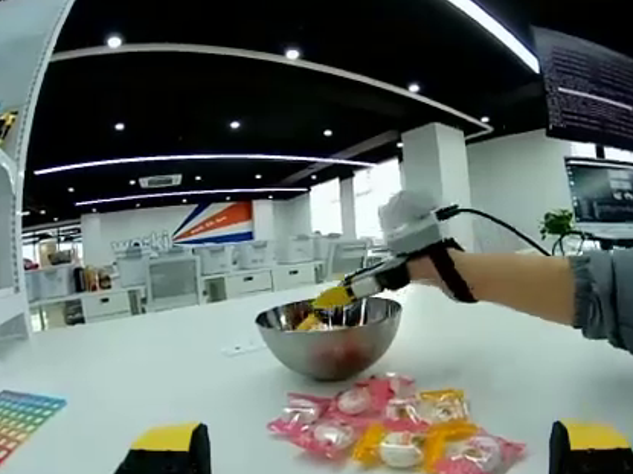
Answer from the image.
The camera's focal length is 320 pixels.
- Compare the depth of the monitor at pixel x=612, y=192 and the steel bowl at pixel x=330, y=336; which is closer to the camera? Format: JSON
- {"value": "steel bowl"}
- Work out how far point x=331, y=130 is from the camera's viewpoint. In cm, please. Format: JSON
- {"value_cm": 502.9}
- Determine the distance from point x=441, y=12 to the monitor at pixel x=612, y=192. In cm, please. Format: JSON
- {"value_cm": 245.4}
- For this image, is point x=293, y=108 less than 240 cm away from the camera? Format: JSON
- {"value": false}
